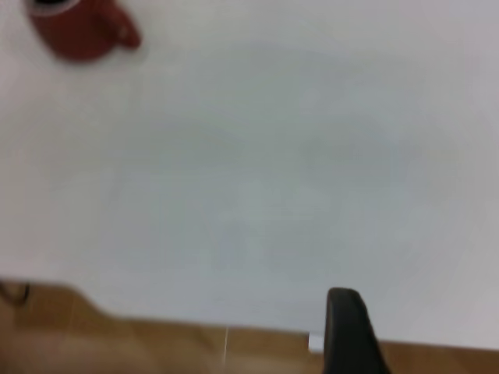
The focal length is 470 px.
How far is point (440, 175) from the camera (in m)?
0.497
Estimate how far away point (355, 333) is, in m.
0.100
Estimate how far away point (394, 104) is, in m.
0.521
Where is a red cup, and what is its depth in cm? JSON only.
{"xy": [82, 35], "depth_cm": 48.8}
